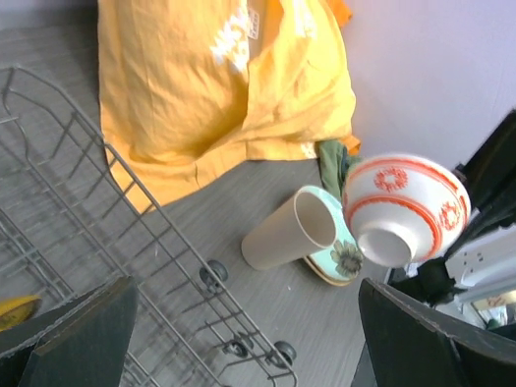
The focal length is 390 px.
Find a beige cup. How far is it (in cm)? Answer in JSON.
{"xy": [299, 230], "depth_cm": 50.0}
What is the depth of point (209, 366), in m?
0.472
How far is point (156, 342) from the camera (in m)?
0.439
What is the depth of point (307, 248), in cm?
51.9
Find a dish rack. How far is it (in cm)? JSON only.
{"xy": [36, 220], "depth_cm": 40.3}
